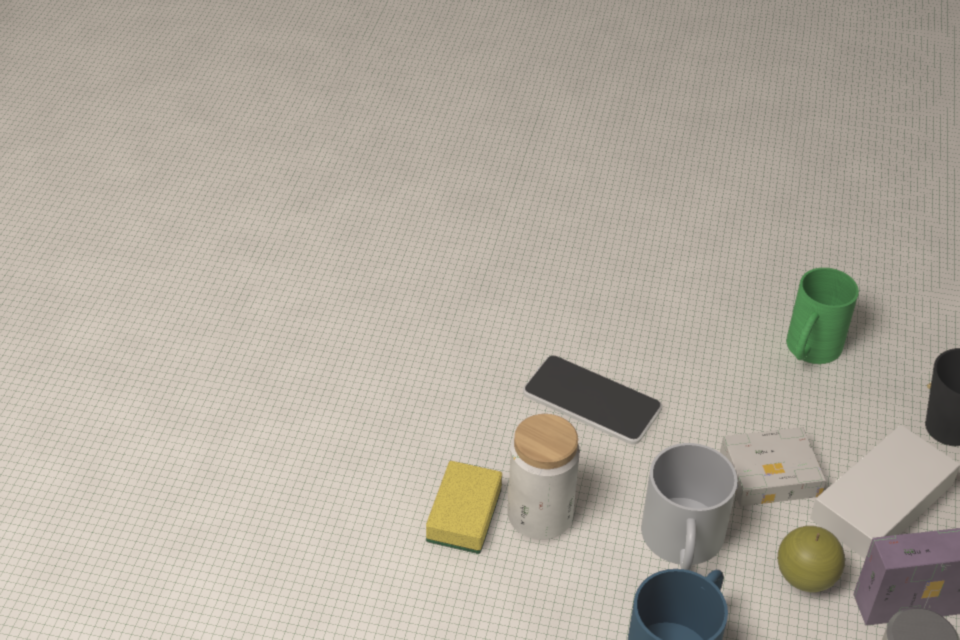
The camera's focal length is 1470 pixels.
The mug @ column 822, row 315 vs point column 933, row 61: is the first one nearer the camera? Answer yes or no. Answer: Yes
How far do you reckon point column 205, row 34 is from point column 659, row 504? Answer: Approximately 1.11 meters
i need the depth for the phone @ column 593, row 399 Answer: Approximately 1.68 meters
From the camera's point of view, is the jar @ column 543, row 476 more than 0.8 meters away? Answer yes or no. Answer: Yes
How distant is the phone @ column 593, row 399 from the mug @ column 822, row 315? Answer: Approximately 0.28 meters
